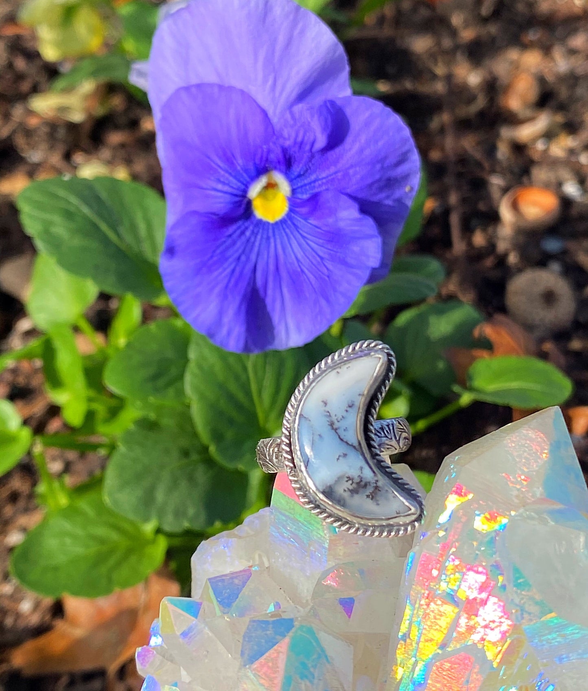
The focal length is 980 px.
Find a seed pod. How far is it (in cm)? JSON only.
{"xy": [540, 300], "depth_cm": 24.9}
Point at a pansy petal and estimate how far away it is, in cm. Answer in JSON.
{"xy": [269, 271], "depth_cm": 18.2}
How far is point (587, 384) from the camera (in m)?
0.245
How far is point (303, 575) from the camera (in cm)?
13.6
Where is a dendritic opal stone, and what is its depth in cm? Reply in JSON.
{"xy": [345, 439], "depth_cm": 12.7}
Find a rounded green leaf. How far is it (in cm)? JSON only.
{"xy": [87, 551], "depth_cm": 21.4}
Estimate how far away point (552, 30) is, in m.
0.306
